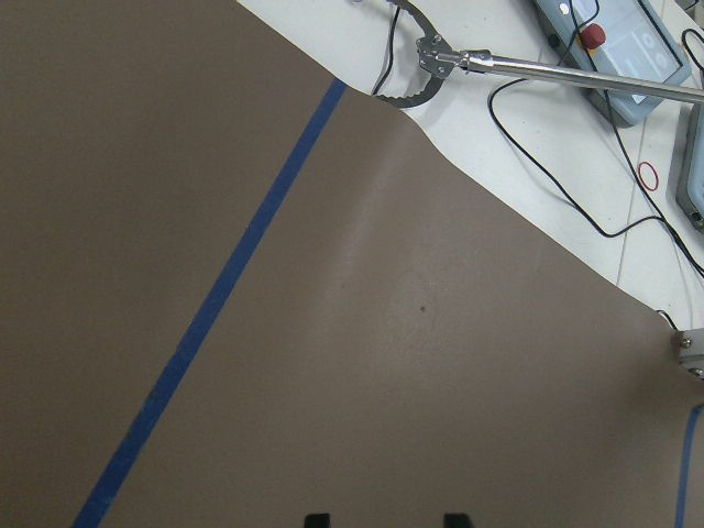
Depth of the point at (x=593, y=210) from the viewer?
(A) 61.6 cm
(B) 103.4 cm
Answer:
(A)
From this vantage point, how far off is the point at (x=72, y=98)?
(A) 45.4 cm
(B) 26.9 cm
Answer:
(B)
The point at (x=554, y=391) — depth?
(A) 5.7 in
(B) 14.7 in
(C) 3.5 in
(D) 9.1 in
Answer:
(B)
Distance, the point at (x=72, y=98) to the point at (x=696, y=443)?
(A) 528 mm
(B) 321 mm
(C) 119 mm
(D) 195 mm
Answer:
(A)
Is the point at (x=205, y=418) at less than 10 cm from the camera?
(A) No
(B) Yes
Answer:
(A)
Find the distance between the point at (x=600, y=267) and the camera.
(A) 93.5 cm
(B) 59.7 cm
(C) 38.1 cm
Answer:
(B)
